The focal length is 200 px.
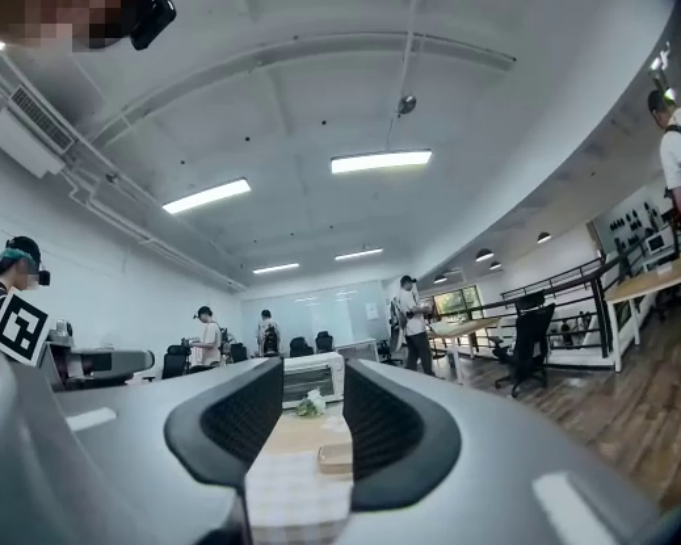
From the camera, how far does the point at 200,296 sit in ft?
12.632

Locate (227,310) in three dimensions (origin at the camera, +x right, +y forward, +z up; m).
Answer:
(-3.075, 4.876, -1.089)

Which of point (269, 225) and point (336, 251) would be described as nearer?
point (269, 225)

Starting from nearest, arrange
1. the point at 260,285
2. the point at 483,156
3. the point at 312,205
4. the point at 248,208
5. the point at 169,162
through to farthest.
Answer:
the point at 169,162
the point at 483,156
the point at 248,208
the point at 312,205
the point at 260,285

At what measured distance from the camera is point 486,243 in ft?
16.701

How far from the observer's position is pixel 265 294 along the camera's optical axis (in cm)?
558.0

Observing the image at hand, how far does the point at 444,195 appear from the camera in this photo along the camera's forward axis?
362.9 cm

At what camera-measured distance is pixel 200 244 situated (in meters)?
3.899

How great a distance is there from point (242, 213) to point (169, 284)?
2.027 metres

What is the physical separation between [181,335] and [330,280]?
12.957 feet

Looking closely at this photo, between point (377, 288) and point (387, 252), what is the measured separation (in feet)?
3.732

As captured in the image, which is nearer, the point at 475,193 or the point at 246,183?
the point at 246,183

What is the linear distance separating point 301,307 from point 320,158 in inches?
155.43

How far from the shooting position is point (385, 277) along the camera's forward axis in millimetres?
5692

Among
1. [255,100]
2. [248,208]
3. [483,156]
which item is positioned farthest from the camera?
[248,208]

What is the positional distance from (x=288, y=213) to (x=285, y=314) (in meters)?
2.887

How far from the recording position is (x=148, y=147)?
1599 millimetres

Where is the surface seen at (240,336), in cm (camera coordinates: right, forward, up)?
(-289.3, 525.9, -194.4)

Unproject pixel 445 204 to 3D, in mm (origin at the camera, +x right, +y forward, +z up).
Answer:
(2135, 3684, 1335)

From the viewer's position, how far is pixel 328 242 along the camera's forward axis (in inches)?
225.54

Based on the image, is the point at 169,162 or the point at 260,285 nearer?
the point at 169,162

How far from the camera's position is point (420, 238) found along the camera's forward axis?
5019 millimetres

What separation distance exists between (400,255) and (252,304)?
466.5 centimetres
